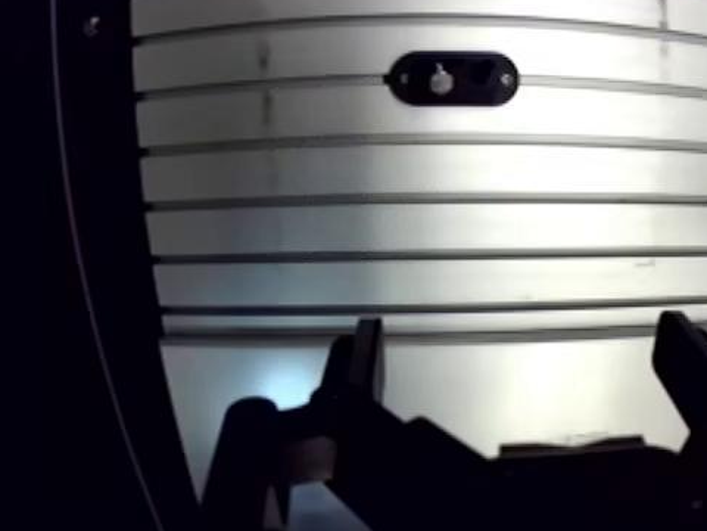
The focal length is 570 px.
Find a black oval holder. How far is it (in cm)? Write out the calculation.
Location: (472, 93)
Endpoints: (383, 79), (519, 79)
Span in the image = 519 - 383 = 136 px
Actual span ~ 11.0 cm
Distance = focal length * actual span / span in the image = 570 * 11.0 / 136 = 46.1 cm
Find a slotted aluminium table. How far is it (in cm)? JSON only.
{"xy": [435, 276], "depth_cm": 49.8}
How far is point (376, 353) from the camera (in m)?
0.145
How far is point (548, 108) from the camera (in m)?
0.458
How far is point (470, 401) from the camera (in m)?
0.523
